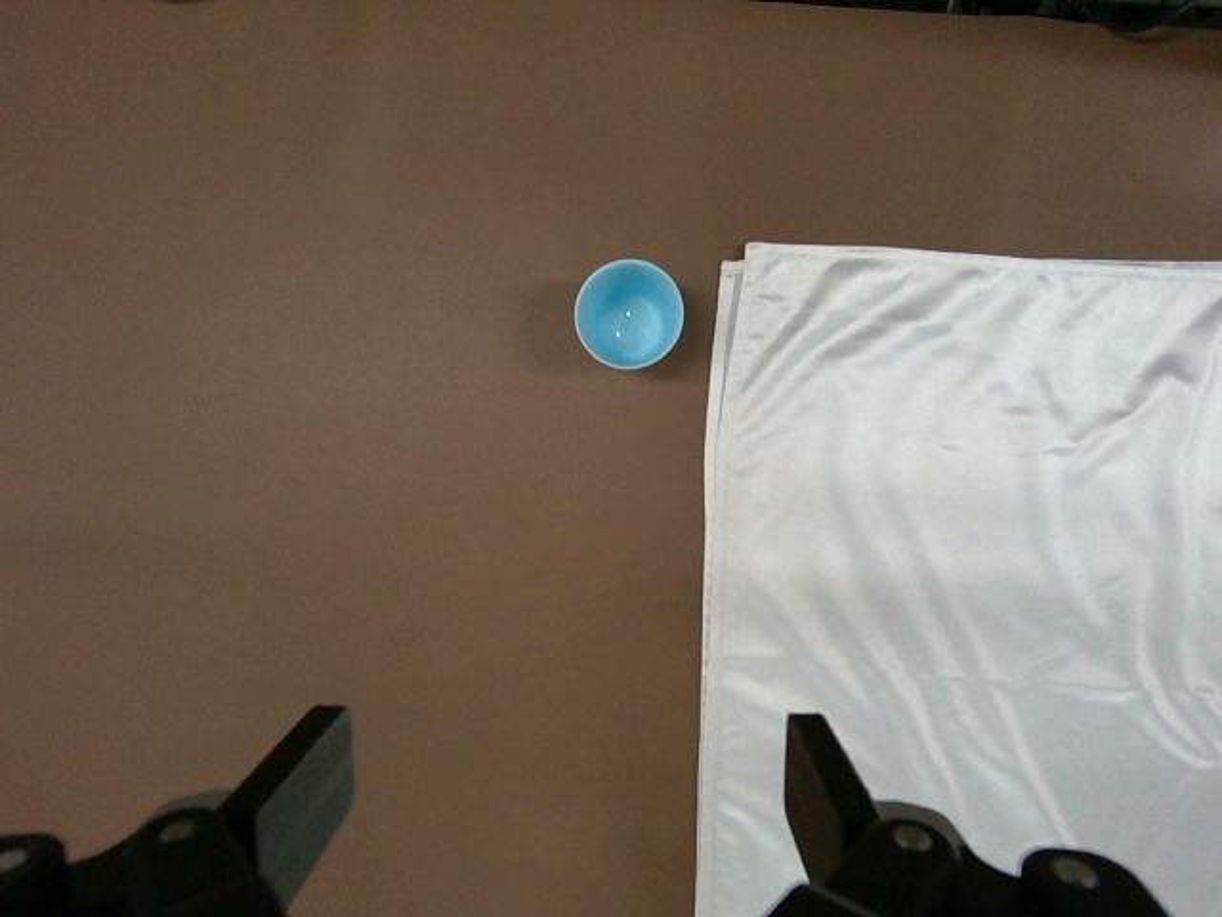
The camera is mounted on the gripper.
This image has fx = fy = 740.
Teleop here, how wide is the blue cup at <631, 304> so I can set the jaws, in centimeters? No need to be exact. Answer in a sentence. The width across the blue cup at <631, 304> works out to 8 cm.
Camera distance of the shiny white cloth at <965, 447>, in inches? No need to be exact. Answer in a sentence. The distance between the lens and the shiny white cloth at <965, 447> is 24 in.
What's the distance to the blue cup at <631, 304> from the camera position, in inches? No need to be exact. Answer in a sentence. In camera coordinates, the blue cup at <631, 304> has a depth of 23 in.
